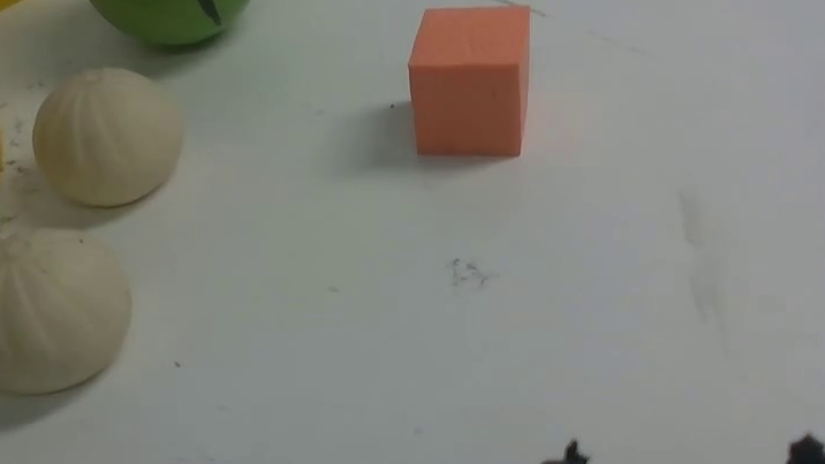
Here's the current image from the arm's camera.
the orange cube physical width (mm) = 35
